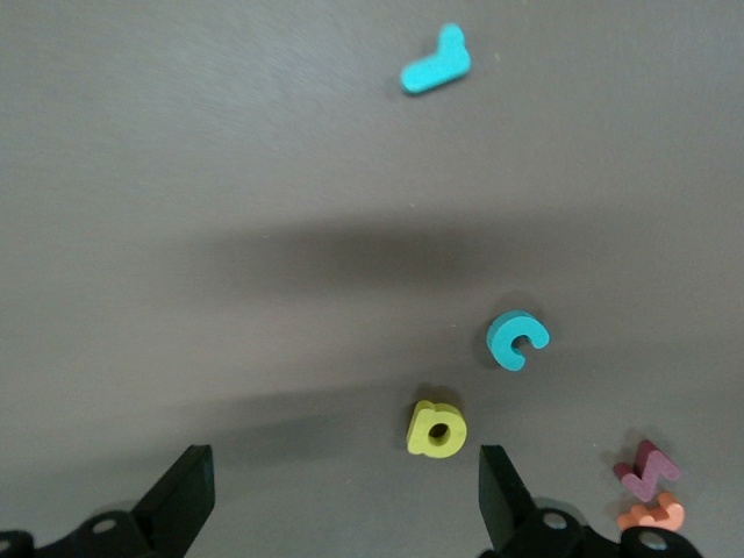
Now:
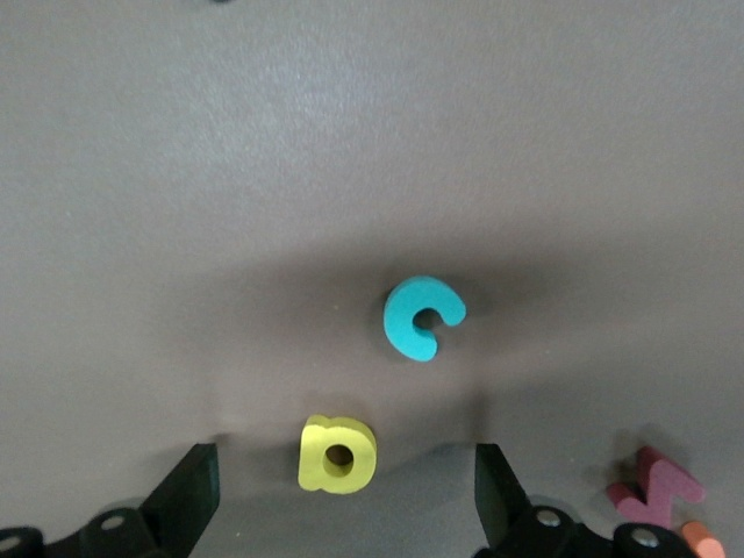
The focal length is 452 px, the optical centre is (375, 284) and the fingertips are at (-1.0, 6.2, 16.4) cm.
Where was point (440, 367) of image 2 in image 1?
[523, 375]
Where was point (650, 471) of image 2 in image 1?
[647, 457]
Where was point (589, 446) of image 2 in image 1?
[608, 436]
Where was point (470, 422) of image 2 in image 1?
[534, 415]
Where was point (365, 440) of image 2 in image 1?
[462, 422]
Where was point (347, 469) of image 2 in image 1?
[444, 441]
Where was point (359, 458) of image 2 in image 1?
[455, 434]
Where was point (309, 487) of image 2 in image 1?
[415, 451]
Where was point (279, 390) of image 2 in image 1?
[401, 380]
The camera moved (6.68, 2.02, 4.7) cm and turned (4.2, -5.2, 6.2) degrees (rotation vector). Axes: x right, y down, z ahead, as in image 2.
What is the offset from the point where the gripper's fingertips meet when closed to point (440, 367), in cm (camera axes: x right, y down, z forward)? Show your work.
Same point in image 1: (523, 375)
Lens distortion: small
Without the rotation = (523, 375) rotated by (-4.2, 5.2, -6.2) degrees = (584, 394)
Disparity in x = 584 - 440 = 144 px
Pixels from centre = 584 - 375 = 209 px
Depth = (focal length * move right - pixels from centre * move ahead) / disparity = (452 * 6.68 - 209 * 4.7) / 144 = (3019.36 - 982.3) / 144 = 2037.06 / 144 = 14.1 cm
Right of the camera = (x - centre x) * depth / focal length = (440 - 375) * 14.1 / 452 = 2.0 cm
Down from the camera = (y - centre y) * depth / focal length = (367 - 284) * 14.1 / 452 = 2.6 cm
Offset = (right, down, depth) - fingertips = (2.0, 2.6, 14.1) - (-1.0, 6.2, 16.4) = (3.0, -3.6, -2.3) cm
If I closed now, would that point be between the fingertips? no
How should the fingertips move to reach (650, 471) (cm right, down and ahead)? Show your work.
Same point in image 1: (647, 457)
Lens distortion: small
Without the rotation = (647, 457) rotated by (-4.2, 5.2, -6.2) degrees = (737, 473)
Disparity in x = 737 - 650 = 87 px
Pixels from centre = 737 - 375 = 362 px
Depth = (focal length * move right - pixels from centre * move ahead) / disparity = (452 * 6.68 - 362 * 4.7) / 87 = (3019.36 - 1701.4) / 87 = 1317.96 / 87 = 15.1 cm
Right of the camera ~ 9.3 cm
Down from the camera ~ 6.4 cm
Offset = (right, down, depth) - fingertips = (9.3, 6.4, 15.1) - (-1.0, 6.2, 16.4) = (10.3, 0.2, -1.3) cm
If I closed now, would that point be between the fingertips? no
